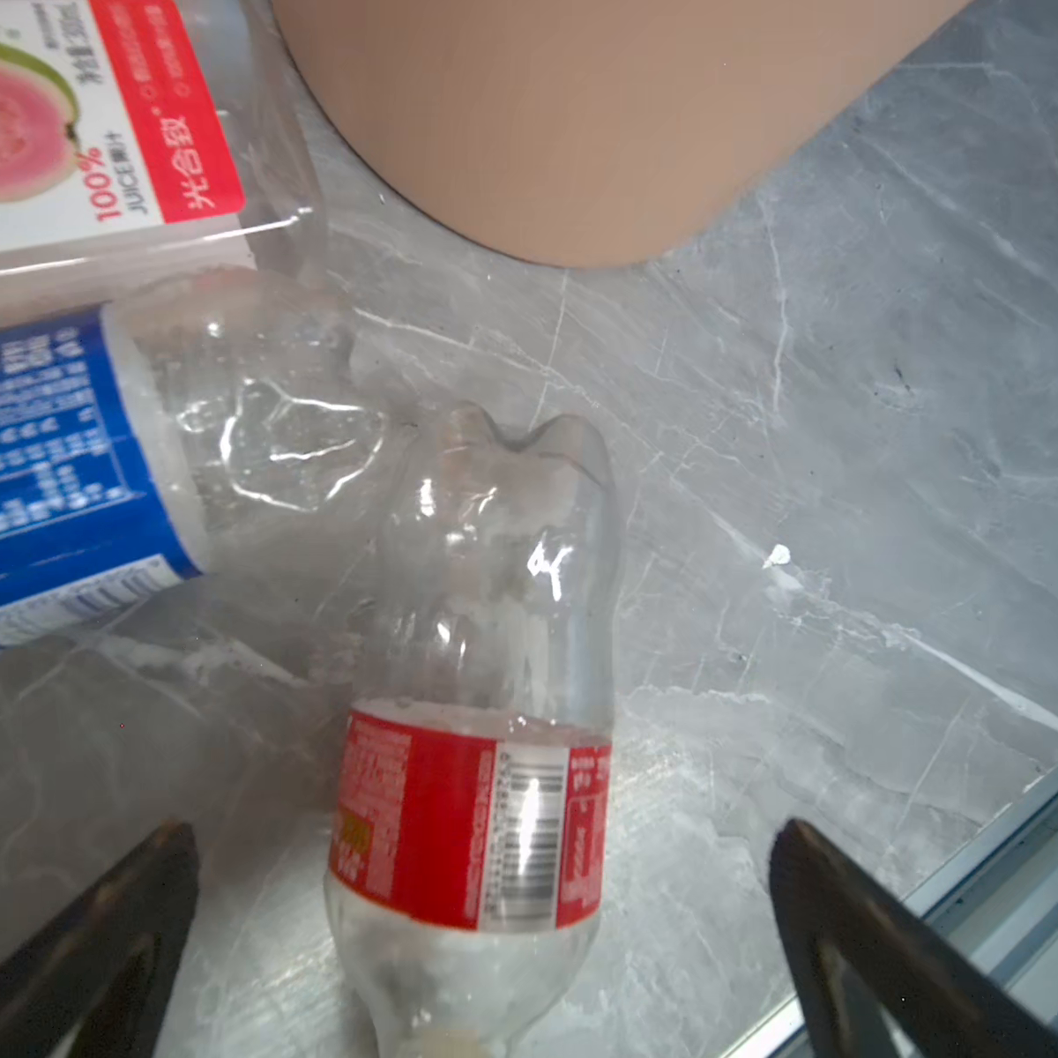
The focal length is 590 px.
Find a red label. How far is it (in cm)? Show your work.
Position in the image: (163, 85)
Edge pixels: (130, 118), (208, 91)
Apparent size = sqrt((208 - 130)^2 + (118 - 91)^2) = 83 px
True size ≈ 1.7 cm
Distance = focal length * true size / apparent size = 590 * 1.7 / 83 = 12.1 cm
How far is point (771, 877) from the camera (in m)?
0.099
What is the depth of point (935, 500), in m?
0.249
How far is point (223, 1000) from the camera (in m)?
0.144
